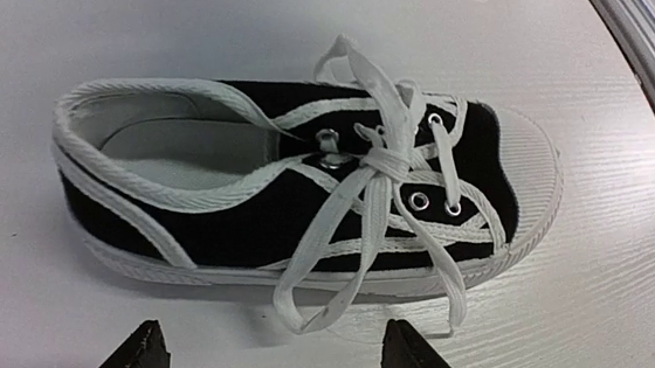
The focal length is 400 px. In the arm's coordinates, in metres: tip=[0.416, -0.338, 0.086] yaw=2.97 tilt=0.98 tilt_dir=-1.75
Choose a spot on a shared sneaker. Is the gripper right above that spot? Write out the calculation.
Shared sneaker: at (373, 185)
Where the gripper would land: (276, 348)
Gap right in the picture ≈ 0.033 m
Gap up in the picture ≈ 0.053 m
Picture right, in the arm's axes = (cos(yaw), sin(yaw)) = (cos(2.97), sin(2.97)) = (-0.985, 0.171)
Picture up, in the arm's axes = (-sin(yaw), cos(yaw)) = (-0.171, -0.985)
Move = gap right · picture right + gap up · picture up = 0.033 · (-0.985, 0.171) + 0.053 · (-0.171, -0.985) = (-0.042, -0.047) m
New position = tip + move = (0.416, -0.338) + (-0.042, -0.047) = (0.374, -0.385) m
Length of the move = √((-0.042)² + (-0.047)²) = 0.063 m
Lined up (within 0.02 m)? 0.063 ≥ 0.02, so no
